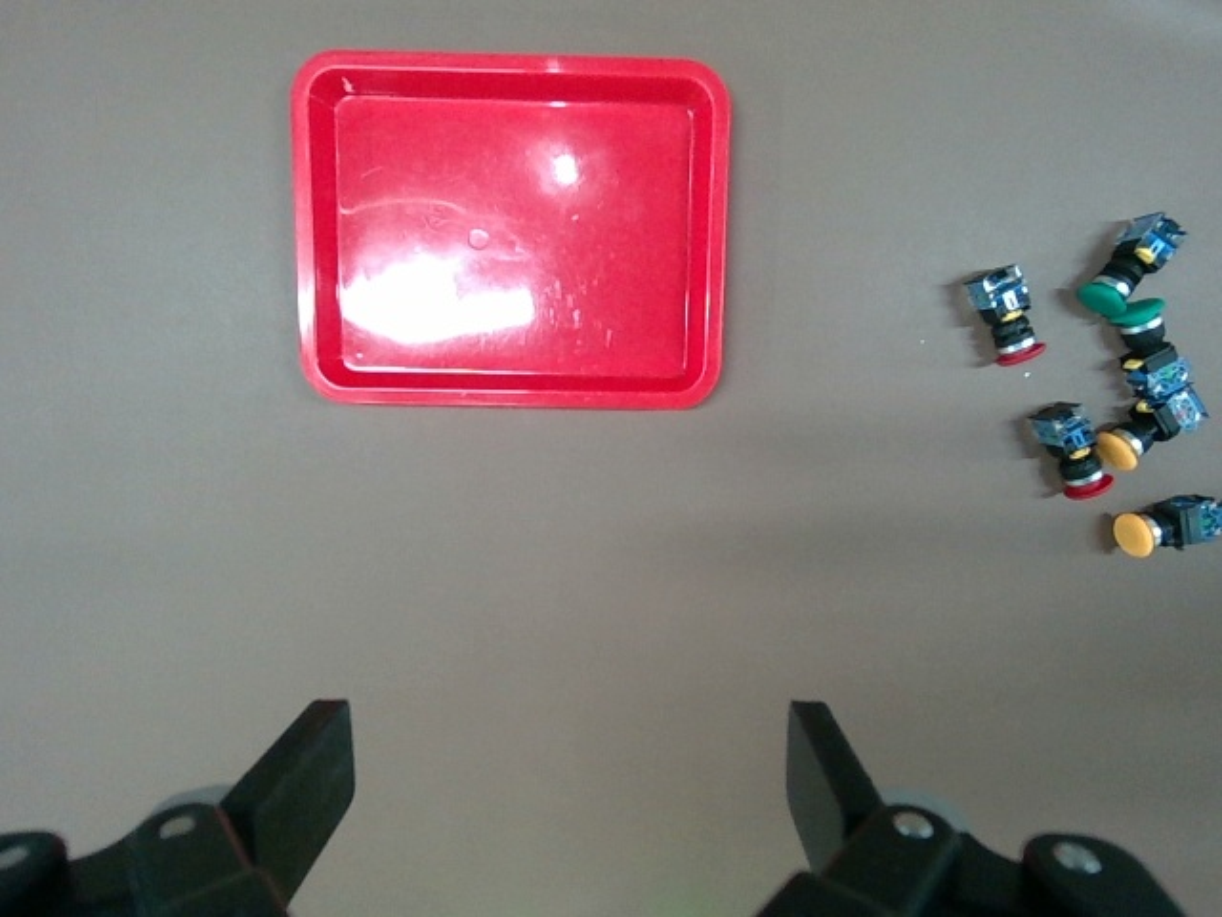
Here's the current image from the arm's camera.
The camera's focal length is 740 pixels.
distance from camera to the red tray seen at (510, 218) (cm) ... 59.7
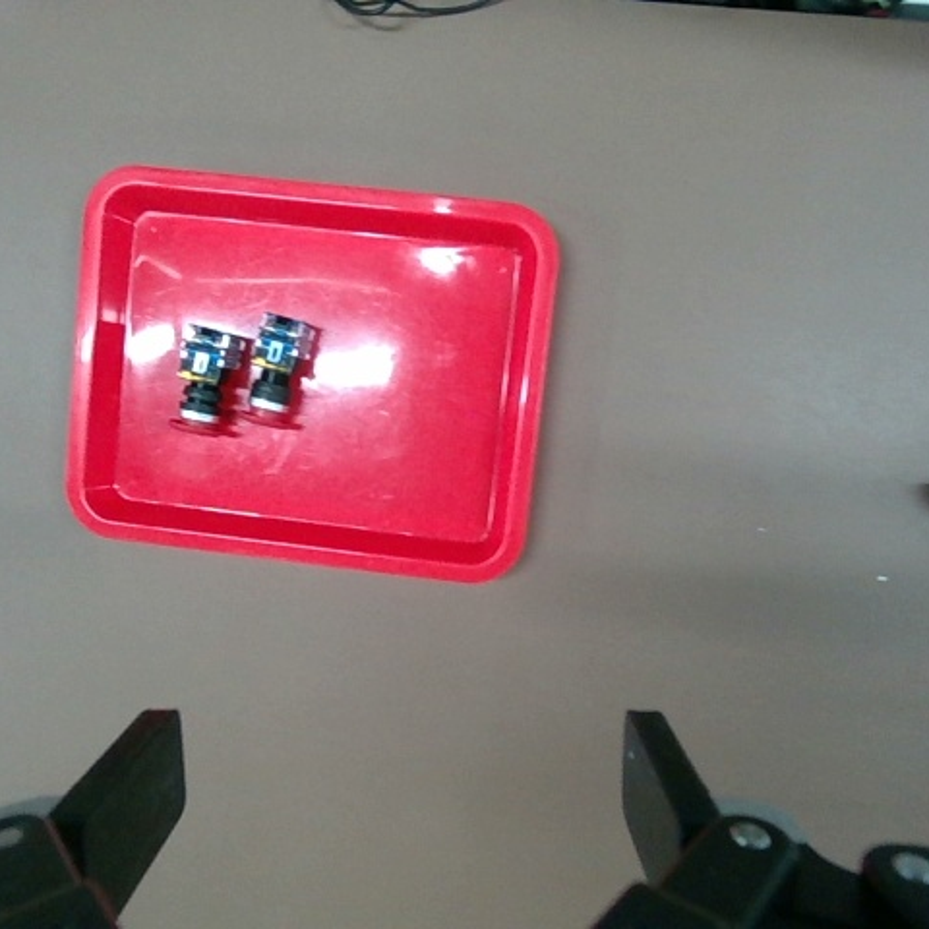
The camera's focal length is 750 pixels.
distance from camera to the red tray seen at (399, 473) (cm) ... 55.8
